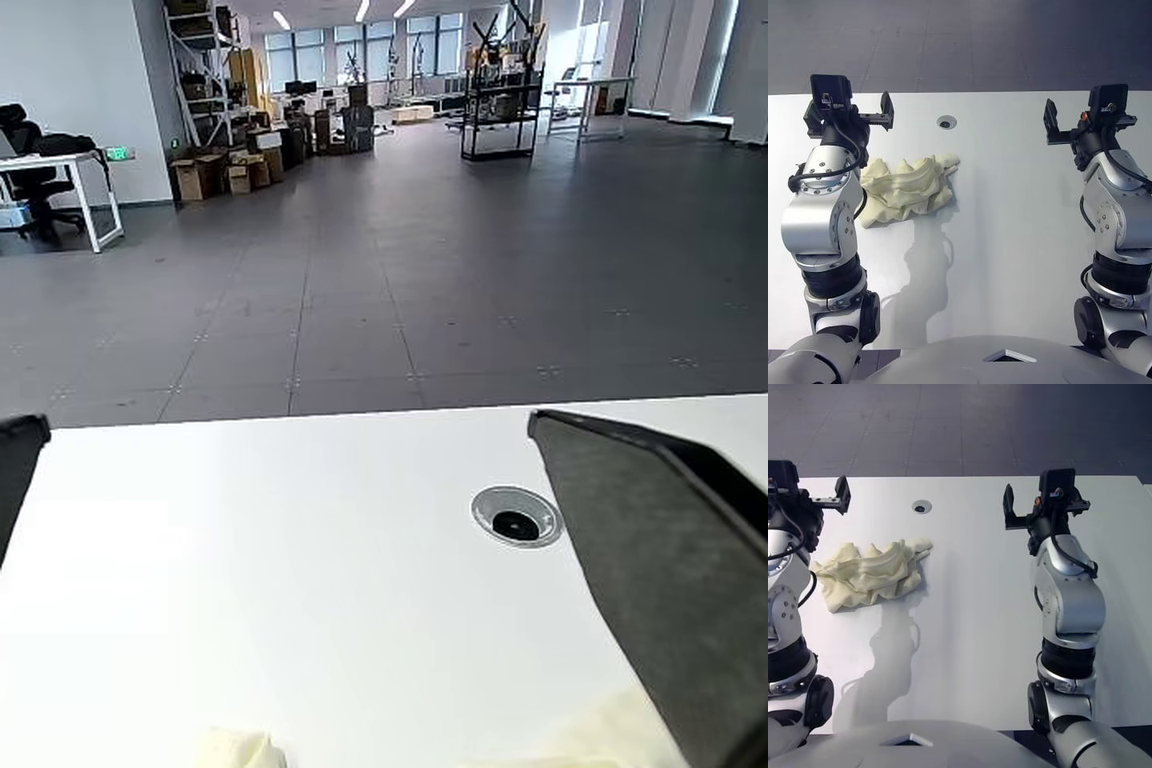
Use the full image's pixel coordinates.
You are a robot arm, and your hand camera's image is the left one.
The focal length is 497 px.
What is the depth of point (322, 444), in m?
0.497
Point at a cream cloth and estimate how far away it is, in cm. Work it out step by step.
Location: (234, 761)
Edge pixels: (195, 760), (286, 760)
Size in the image = 286 - 195 = 91 px
Physical size ≈ 4.8 cm
Distance from the camera = focal length * physical size / size in the image = 497 * 4.8 / 91 = 26.2 cm
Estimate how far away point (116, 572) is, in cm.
38.3
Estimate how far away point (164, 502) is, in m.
0.443
